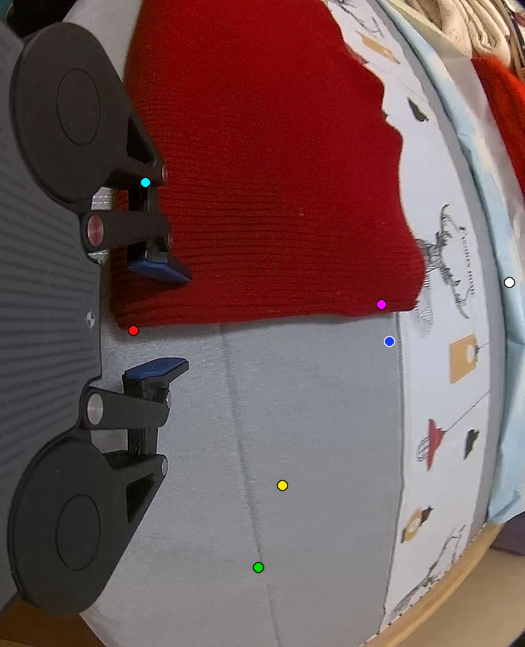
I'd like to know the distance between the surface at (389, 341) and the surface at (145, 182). About 27.9 cm apart.
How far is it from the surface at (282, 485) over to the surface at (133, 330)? About 16.9 cm, straight-line.
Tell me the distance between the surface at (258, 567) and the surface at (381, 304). Around 26.2 cm, point to point.
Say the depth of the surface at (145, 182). The surface at (145, 182) sits about 8.2 cm away.
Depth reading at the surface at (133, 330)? Looks like 17.9 cm.
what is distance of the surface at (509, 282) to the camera Maybe 49.3 cm.
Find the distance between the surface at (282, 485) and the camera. Roughly 22.4 cm from the viewpoint.
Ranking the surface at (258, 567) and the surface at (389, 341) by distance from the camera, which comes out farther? The surface at (389, 341) is deeper.
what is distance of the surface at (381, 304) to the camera Depth: 24.3 cm.
